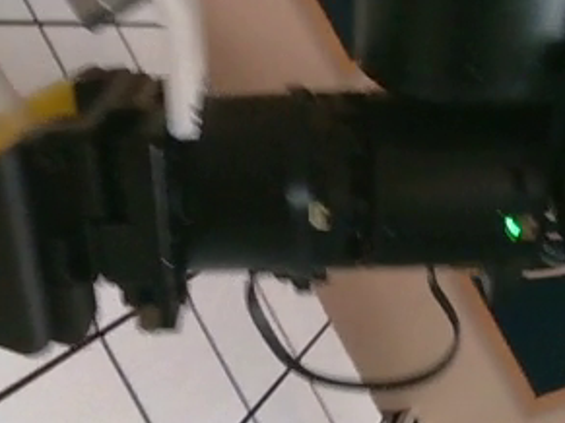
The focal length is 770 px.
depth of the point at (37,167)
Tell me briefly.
Approximately 7.6in.

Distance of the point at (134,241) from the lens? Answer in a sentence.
It's roughly 7.9in from the lens.

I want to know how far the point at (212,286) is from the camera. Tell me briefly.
21.5in, roughly.

